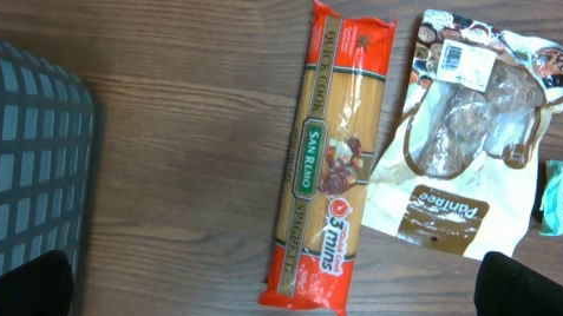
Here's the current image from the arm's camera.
Prompt: Say whether pixel (47, 1) is located less than 60 cm from the camera that shot this.
(A) Yes
(B) No
Response: A

Prompt: Please estimate how far pixel (135, 5) lies from pixel (352, 305).
(A) 20.0 cm
(B) 40.5 cm
(C) 9.9 cm
Response: B

Prompt: If you measured straight from pixel (240, 270) to pixel (446, 314) with a ruler, what would you get?
(A) 45.1 cm
(B) 22.2 cm
(C) 186.0 cm
(D) 91.6 cm
Response: B

